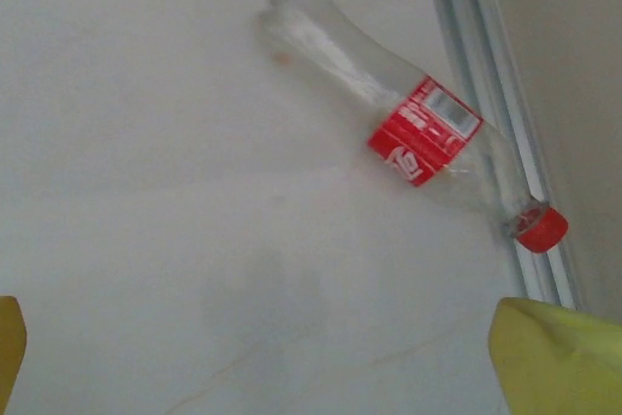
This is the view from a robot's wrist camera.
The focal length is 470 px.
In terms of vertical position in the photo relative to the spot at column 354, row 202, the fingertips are further down.
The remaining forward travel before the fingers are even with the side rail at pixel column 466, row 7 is 33 cm.
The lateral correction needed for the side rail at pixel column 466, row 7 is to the right.
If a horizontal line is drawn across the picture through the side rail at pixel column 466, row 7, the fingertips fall below it.
